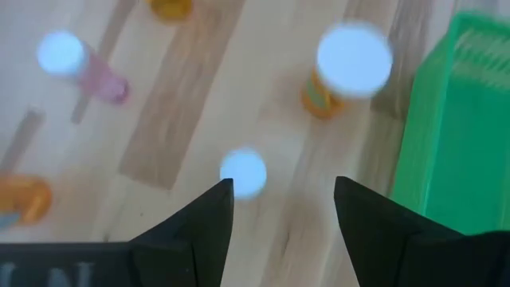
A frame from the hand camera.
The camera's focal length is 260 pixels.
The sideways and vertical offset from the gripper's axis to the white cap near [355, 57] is 0.04 m right and 0.05 m up.
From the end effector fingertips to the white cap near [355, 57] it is 0.09 m.
